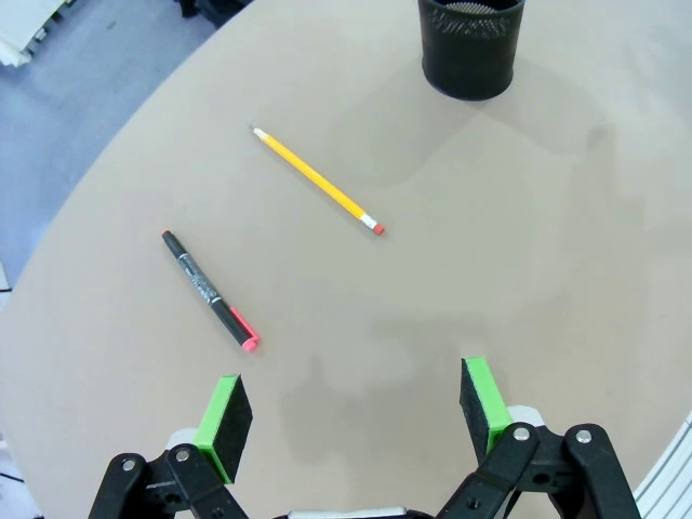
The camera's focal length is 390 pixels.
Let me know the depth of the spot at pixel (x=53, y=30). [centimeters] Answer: 227.6 centimeters
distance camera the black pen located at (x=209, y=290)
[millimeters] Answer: 298 millimeters
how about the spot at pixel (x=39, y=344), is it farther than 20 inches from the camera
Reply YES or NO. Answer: NO
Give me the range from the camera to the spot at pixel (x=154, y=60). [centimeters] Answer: 174.7 centimeters
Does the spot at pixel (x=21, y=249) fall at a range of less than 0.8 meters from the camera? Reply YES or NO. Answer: NO
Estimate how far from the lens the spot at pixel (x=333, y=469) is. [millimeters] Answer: 257 millimeters
